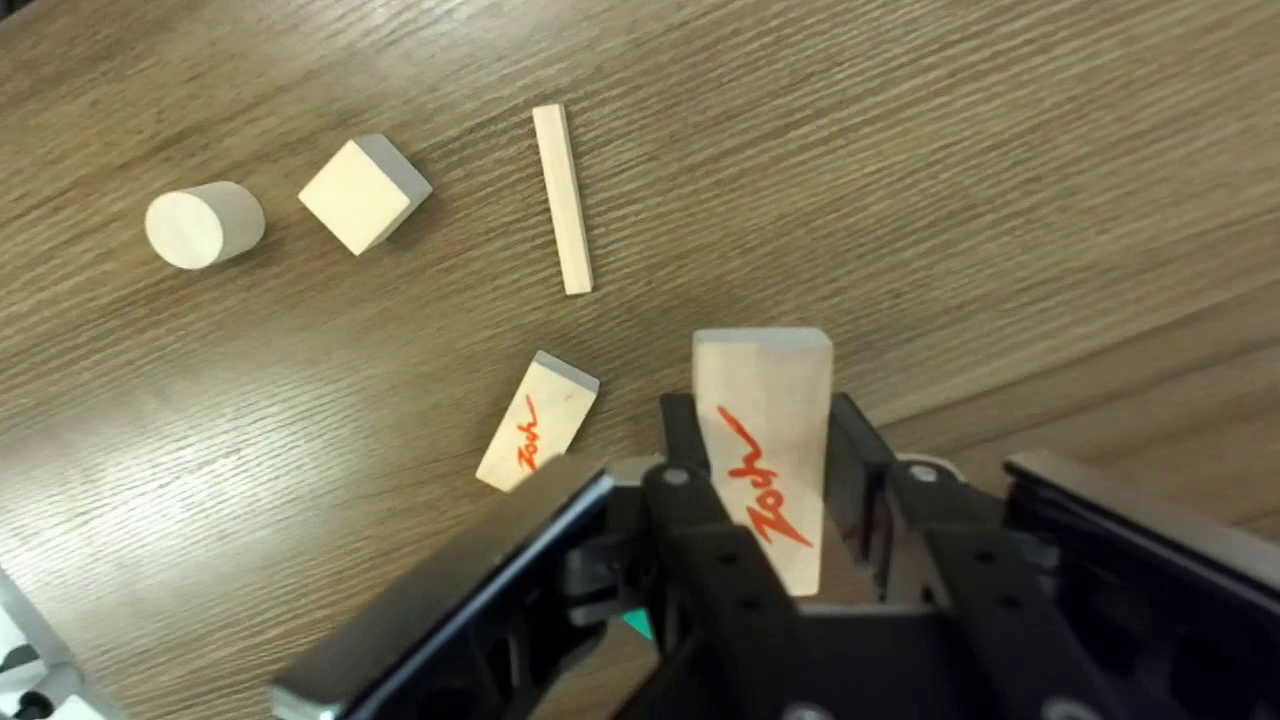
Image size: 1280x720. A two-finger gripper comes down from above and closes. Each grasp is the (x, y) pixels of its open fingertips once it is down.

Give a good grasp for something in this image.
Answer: [[297, 130], [464, 243]]

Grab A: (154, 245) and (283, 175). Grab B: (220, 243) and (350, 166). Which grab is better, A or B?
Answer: A

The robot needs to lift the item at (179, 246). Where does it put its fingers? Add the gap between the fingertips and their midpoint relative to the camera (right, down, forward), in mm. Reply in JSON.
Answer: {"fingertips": [[196, 157], [249, 281]], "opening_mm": 49, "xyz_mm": [-162, -55, 285]}

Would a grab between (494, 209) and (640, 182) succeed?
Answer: Yes

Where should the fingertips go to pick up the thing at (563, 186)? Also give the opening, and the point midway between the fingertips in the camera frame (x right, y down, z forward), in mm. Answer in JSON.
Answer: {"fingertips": [[525, 206], [609, 194]], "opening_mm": 33, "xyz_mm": [-27, -61, 277]}

